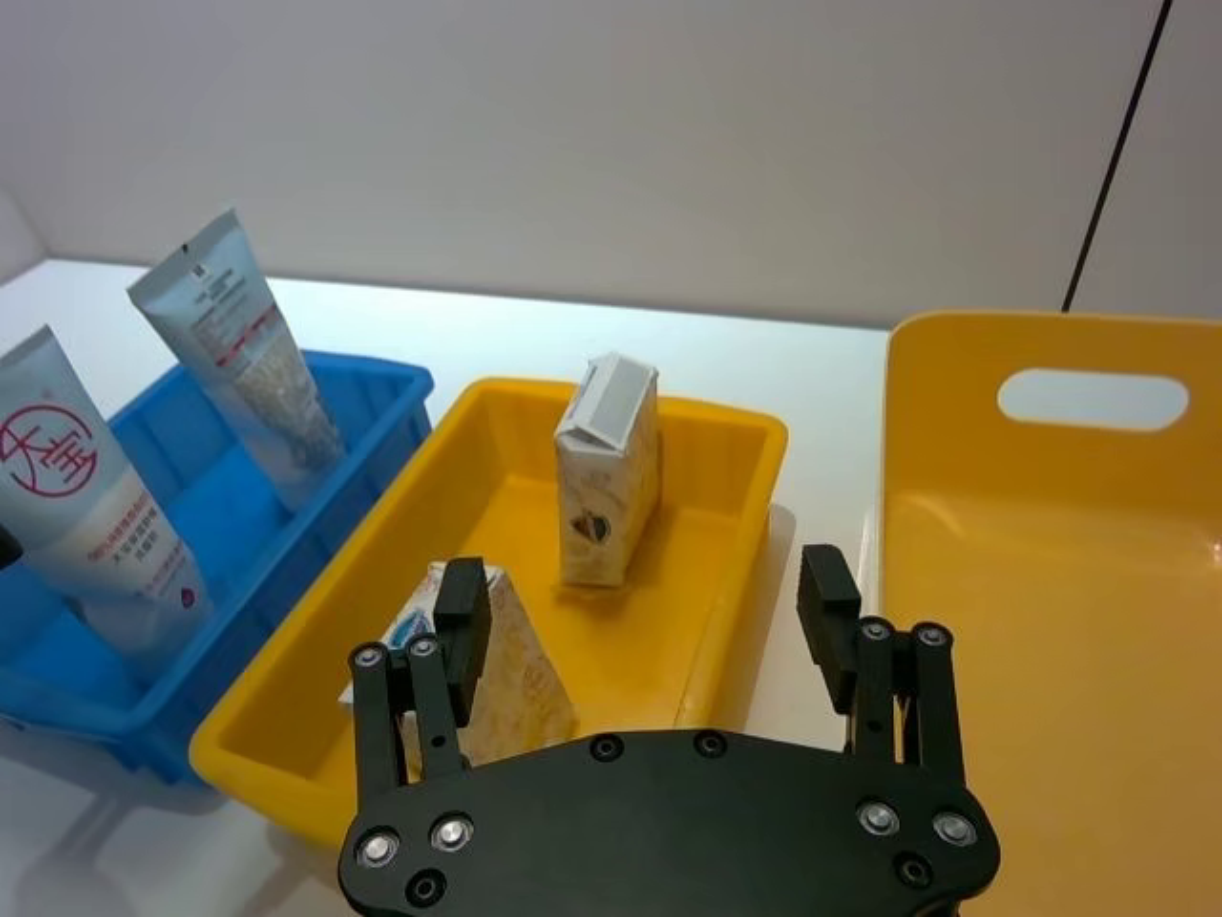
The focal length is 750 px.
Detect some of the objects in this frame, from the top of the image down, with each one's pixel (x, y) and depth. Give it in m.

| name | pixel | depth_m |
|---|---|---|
| white squeeze tube | [209, 300] | 0.357 |
| beige drink carton | [606, 438] | 0.320 |
| white squeeze tube | [84, 520] | 0.304 |
| blue plastic bin | [256, 556] | 0.439 |
| yellow plastic bin | [1075, 574] | 0.376 |
| yellow plastic bin | [678, 644] | 0.360 |
| beige drink carton | [520, 703] | 0.290 |

